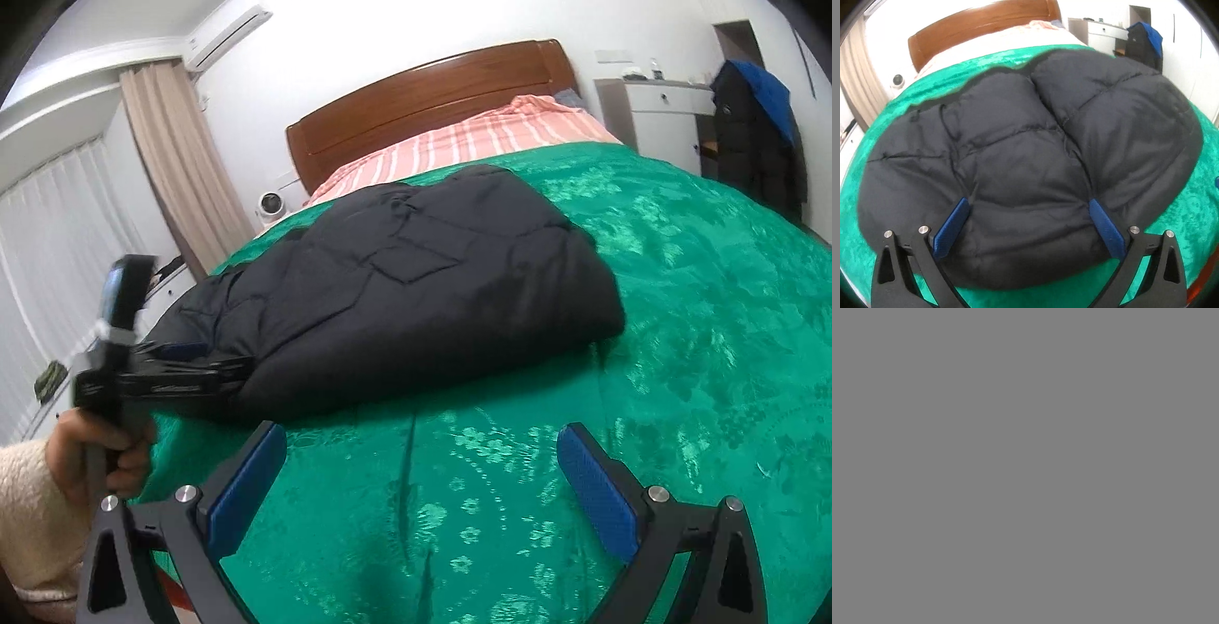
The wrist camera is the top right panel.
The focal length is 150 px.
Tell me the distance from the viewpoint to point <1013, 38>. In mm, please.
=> Depth: 1027 millimetres.
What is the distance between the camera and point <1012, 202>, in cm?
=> I'd estimate 10.3 centimetres.
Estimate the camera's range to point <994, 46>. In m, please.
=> I'd estimate 0.955 metres.
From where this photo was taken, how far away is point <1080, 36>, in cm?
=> Roughly 118.9 centimetres from the viewpoint.
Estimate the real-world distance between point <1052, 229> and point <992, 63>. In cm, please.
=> I'd say 73.0 centimetres.
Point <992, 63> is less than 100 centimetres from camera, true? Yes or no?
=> yes
